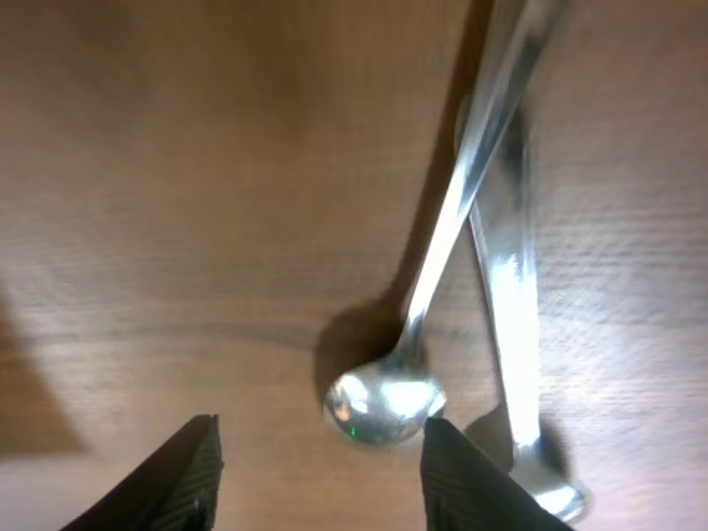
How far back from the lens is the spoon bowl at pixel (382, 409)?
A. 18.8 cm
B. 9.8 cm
A
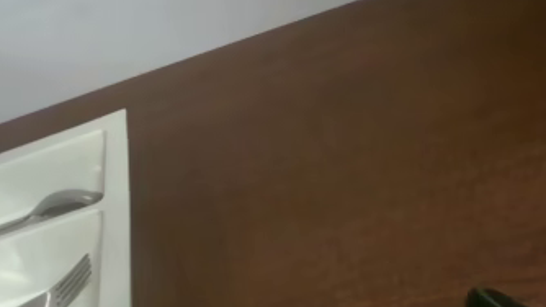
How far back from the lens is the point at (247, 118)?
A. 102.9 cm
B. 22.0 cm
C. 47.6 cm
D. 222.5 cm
C
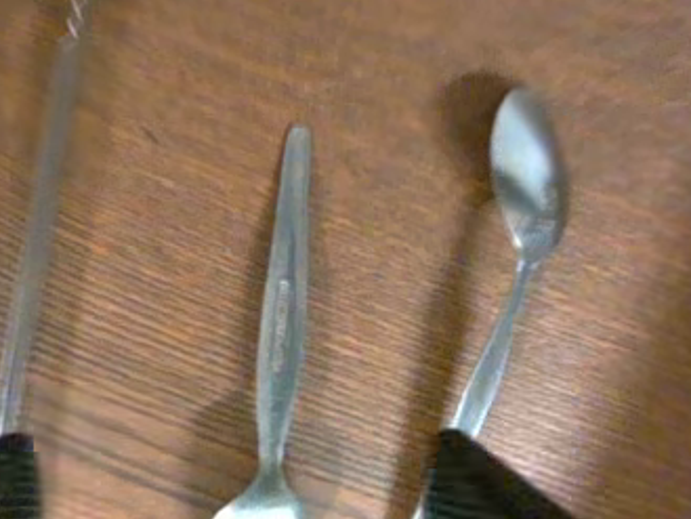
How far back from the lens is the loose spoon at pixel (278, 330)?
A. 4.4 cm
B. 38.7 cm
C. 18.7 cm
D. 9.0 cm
C
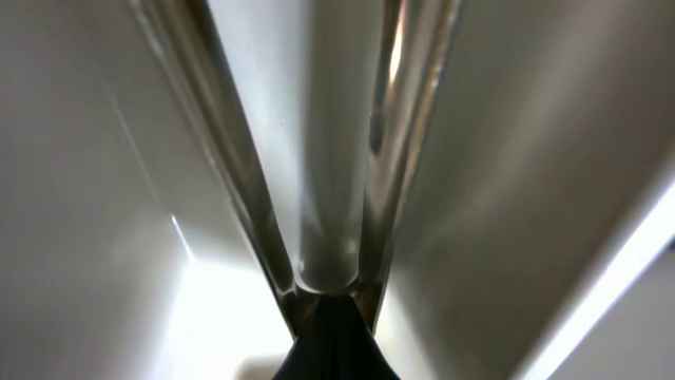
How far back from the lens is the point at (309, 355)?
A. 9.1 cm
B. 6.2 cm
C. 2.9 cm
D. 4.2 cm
B
